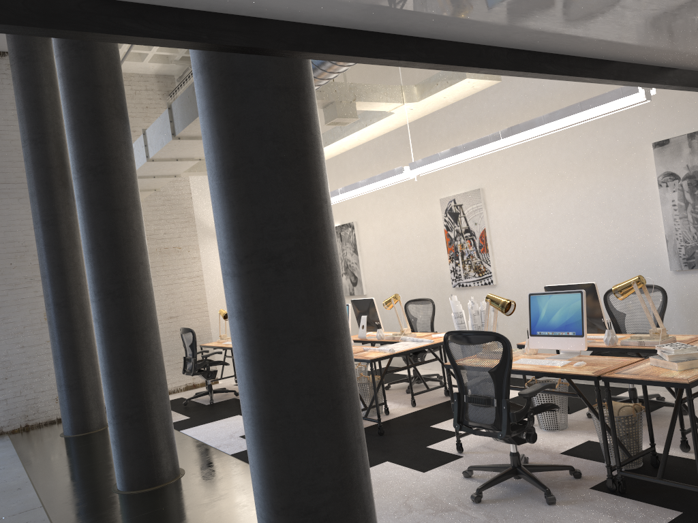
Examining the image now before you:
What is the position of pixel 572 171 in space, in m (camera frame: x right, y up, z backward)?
(2.33, 1.03, -6.29)

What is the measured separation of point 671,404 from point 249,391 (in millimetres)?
4008

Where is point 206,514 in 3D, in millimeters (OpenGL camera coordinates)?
(-1014, -1732, -4292)

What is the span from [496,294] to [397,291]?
1.95 meters

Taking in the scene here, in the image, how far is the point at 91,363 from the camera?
25.5 feet

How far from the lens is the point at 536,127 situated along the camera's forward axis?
4.61 meters

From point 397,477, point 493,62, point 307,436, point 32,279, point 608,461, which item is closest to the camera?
point 493,62

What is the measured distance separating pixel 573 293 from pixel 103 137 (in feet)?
12.9

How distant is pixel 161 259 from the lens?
384 inches

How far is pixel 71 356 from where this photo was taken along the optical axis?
301 inches

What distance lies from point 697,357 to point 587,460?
46.6 inches

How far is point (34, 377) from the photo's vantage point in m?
8.64

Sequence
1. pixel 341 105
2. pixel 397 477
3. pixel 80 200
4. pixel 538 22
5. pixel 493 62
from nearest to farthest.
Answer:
pixel 538 22 < pixel 493 62 < pixel 397 477 < pixel 80 200 < pixel 341 105

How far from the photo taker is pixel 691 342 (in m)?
4.26

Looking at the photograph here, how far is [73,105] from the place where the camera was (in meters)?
5.05

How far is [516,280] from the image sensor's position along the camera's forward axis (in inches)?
279

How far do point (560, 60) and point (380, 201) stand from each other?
6790 mm

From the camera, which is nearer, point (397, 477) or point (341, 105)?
point (397, 477)

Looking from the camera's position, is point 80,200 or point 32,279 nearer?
point 80,200

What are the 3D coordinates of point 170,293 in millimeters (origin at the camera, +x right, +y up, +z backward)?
(-2897, -362, -9785)

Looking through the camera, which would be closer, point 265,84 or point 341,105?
point 265,84

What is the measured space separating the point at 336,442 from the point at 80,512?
324cm

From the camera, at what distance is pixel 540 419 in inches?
201
